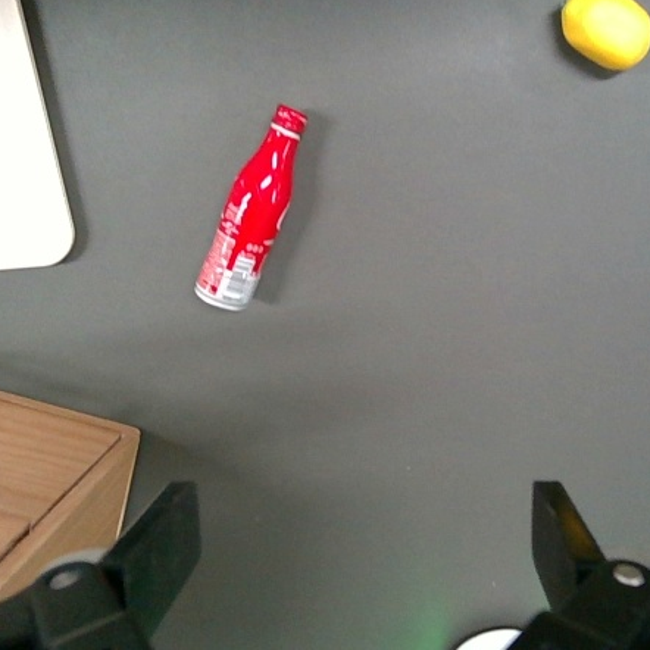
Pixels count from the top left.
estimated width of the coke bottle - 5.2 cm.
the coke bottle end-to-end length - 18.8 cm.
